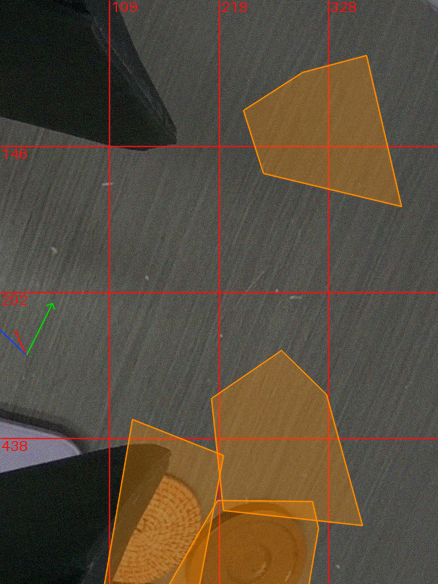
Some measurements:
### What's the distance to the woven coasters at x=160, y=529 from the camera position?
Close to 398mm.

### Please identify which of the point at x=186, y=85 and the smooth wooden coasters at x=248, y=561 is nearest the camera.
Going with the point at x=186, y=85.

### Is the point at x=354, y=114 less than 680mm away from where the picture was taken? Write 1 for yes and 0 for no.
1

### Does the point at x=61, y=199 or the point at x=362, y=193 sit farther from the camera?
The point at x=362, y=193 is further away.

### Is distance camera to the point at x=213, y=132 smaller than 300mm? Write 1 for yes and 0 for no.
0

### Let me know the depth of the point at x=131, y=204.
Maybe 347mm.

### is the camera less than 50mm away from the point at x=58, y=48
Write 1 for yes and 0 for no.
0

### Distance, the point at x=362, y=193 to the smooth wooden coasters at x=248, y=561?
approx 325mm

